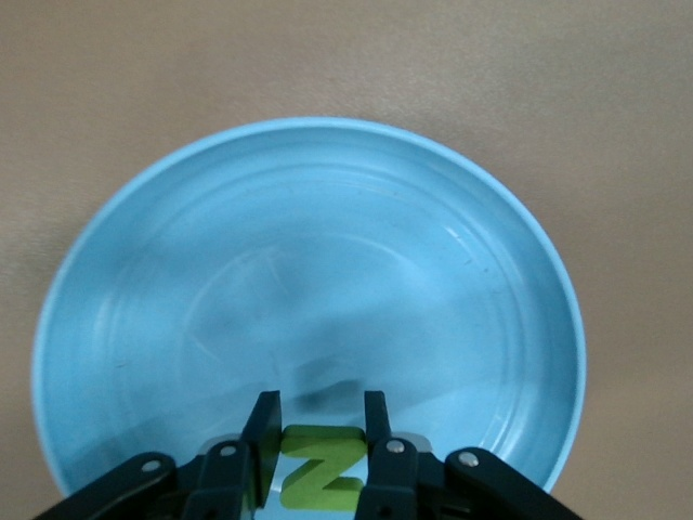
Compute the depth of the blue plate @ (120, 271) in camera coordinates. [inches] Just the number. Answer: 5.9
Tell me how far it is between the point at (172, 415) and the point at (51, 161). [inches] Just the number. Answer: 4.3
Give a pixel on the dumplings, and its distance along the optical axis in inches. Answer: No dumplings in this image
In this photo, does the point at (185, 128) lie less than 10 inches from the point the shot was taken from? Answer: Yep
